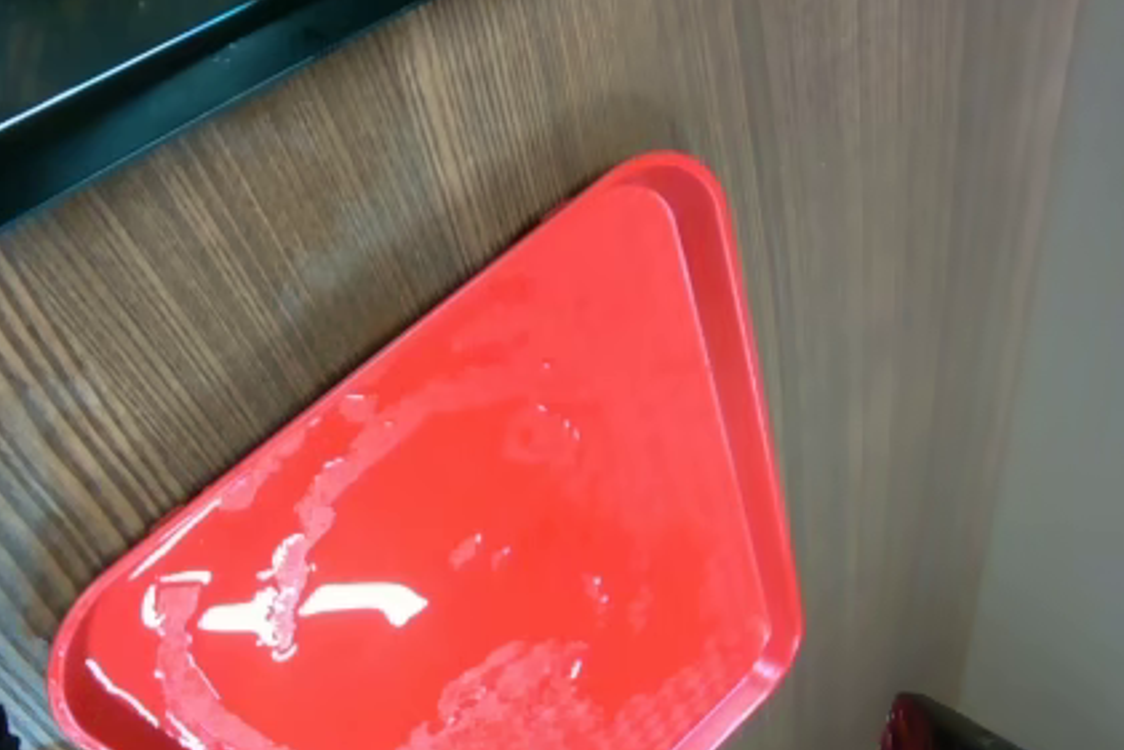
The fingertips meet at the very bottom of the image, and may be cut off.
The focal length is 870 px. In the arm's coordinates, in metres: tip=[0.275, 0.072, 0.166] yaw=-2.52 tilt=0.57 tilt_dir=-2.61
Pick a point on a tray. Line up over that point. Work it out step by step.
Tray: pixel (428, 647)
Spot straight below the gripper: (74, 278)
Offset right in the image ~ 0.112 m
Offset up in the image ~ -0.184 m
Image right, in the arm's axes = (cos(yaw), sin(yaw)) = (cos(-2.52), sin(-2.52)) = (-0.813, -0.582)
Image up, in the arm's axes = (-sin(yaw), cos(yaw)) = (0.582, -0.813)
Move = offset right * image right + offset up * image up = 0.112 * (-0.813, -0.582) + (-0.184) * (0.582, -0.813) = (-0.198, 0.084) m
Goal = tip + move = (0.275, 0.072) + (-0.198, 0.084) = (0.077, 0.156) m
Length of the move = sqrt((-0.198)**2 + 0.084**2) = 0.215 m
Lined up to begin with (within 0.02 m)? 0.215 >= 0.02, so no
